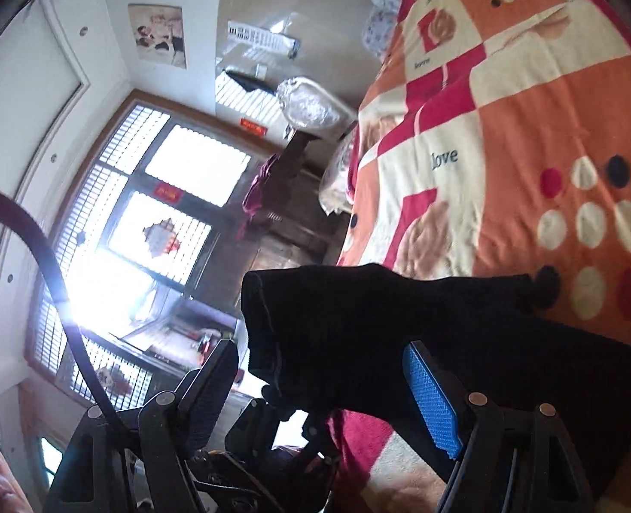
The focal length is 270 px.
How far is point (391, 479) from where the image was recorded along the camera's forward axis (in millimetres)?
183

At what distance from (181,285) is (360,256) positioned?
2.333 metres

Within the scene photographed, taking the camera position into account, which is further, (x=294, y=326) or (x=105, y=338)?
(x=105, y=338)

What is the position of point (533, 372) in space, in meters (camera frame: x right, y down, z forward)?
(0.155, 0.078, 0.126)

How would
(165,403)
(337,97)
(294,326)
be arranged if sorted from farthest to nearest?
(337,97)
(294,326)
(165,403)

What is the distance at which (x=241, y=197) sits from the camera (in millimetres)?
2553

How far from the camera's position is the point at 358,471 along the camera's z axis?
0.227 m

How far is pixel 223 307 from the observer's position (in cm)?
248.5

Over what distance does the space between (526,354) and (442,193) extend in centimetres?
24.9

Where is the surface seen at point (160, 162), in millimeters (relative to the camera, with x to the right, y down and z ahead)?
(-1606, -1014, 2308)

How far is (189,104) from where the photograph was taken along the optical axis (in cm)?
230.3

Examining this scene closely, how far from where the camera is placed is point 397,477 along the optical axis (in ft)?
0.589

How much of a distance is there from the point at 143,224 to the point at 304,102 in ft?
6.256

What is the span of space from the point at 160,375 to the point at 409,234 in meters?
2.746

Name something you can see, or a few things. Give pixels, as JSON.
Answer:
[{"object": "pants", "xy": [357, 315]}]

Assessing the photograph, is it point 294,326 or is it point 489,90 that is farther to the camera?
point 489,90

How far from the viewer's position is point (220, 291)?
2483mm

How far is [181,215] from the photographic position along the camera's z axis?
7.789 ft
